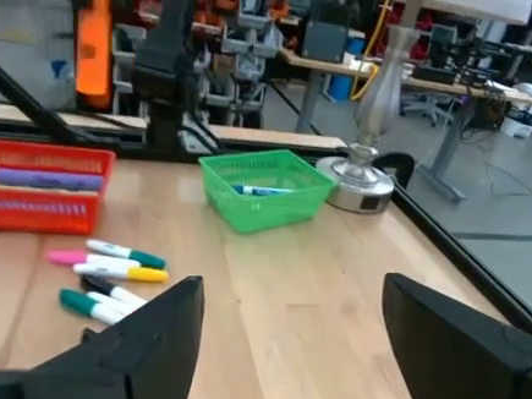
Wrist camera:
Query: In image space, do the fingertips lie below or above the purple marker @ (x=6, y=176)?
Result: below
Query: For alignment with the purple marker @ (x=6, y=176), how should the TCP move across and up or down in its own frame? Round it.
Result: left by 29 cm and down by 5 cm
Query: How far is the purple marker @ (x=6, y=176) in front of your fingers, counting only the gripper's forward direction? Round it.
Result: 34 cm
